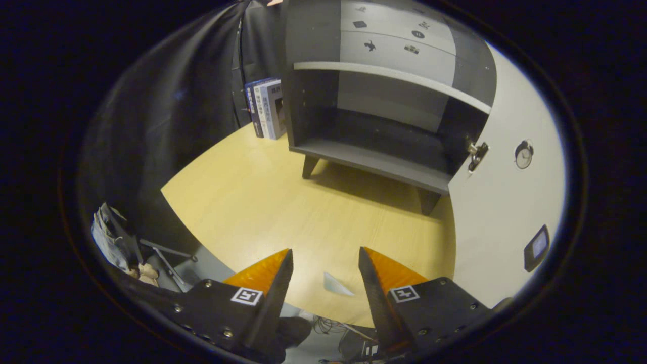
[request] The spot at pixel (298, 202) or the spot at pixel (296, 265): which one is nearer the camera? Format: JSON
[reply] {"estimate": "spot at pixel (296, 265)"}
[request] The white shelf @ (389, 74) or the wooden table @ (263, 202): which one is nearer the camera? Format: JSON
[reply] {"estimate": "white shelf"}
[request] what depth is the grey cabinet @ (374, 162) at
(Unit: m) Format: JSON
[reply] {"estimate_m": 0.280}
[request] please estimate depth for the spot at pixel (248, 130)
(Unit: m) Format: JSON
[reply] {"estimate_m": 0.612}
[request] The spot at pixel (234, 189): more than 0.9 meters from the lens or not? Format: JSON
[reply] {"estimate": false}
[request] i need the depth for the spot at pixel (241, 269)
(Unit: m) Format: JSON
[reply] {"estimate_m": 0.249}
